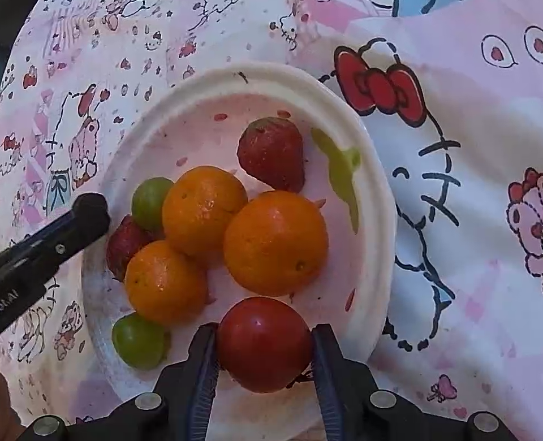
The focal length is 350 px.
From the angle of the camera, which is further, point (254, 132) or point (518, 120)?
point (254, 132)

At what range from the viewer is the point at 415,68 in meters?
0.119

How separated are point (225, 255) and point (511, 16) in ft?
0.535

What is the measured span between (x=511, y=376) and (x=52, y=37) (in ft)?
1.779

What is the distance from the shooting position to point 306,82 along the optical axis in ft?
0.475

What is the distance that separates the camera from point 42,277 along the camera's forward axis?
5.21 inches

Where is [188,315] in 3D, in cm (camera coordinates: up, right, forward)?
(-4.8, -4.2, 17.0)

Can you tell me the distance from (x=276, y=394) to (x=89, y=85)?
1.034 ft

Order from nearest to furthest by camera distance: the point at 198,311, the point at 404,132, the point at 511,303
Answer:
the point at 511,303 < the point at 404,132 < the point at 198,311

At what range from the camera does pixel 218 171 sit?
16.1 centimetres

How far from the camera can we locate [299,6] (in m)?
0.158

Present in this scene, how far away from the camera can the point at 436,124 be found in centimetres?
12.2

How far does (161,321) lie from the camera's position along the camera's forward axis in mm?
168

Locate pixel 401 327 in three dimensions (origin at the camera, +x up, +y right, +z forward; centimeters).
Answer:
(-3.9, 4.8, 11.8)

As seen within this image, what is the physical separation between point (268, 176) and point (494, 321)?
0.360 ft

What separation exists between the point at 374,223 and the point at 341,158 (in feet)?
0.110

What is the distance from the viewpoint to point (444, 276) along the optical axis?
0.118 metres

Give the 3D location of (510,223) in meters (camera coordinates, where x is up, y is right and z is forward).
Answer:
(0.001, 0.087, 0.105)

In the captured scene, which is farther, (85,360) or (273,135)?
(85,360)

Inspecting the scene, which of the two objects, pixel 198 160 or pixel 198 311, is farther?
pixel 198 160

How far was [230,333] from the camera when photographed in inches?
4.37

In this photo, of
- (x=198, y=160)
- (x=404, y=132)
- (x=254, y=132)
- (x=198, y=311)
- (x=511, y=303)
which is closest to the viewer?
(x=511, y=303)

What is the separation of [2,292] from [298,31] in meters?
0.181
